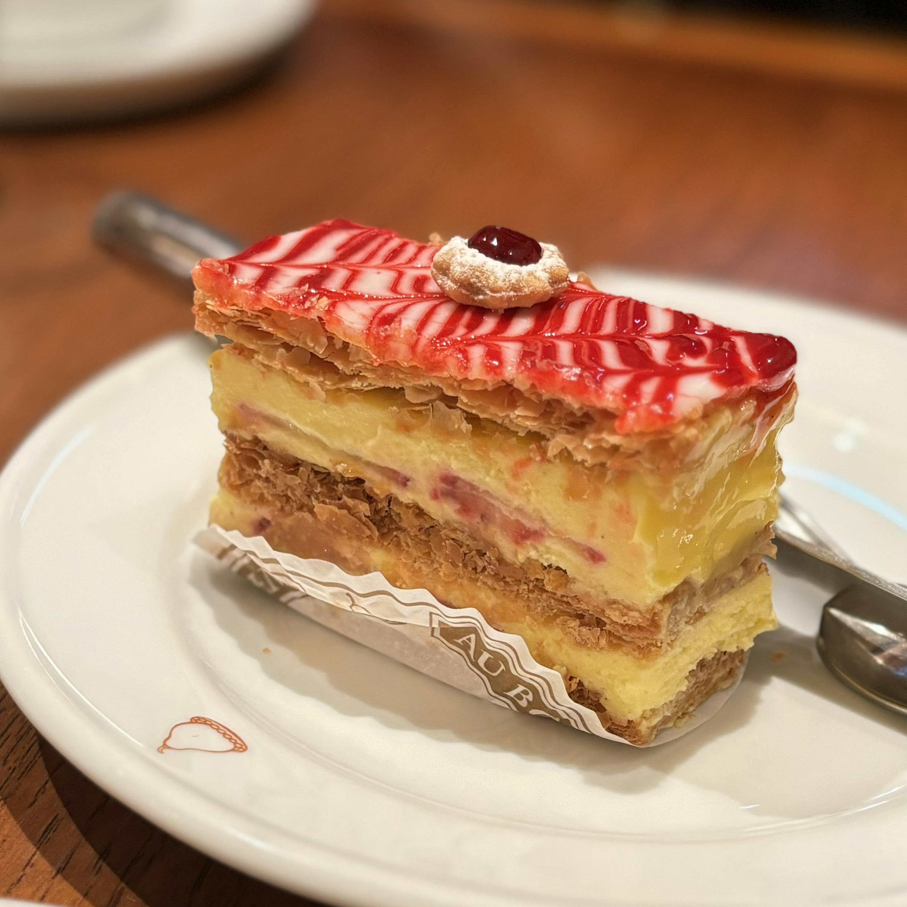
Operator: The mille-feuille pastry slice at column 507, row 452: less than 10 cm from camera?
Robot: No
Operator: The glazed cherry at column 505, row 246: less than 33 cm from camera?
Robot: Yes
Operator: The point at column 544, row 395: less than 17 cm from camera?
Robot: No
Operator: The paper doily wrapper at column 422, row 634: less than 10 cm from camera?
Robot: No
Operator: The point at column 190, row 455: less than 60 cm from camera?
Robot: Yes
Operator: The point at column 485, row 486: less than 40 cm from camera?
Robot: Yes
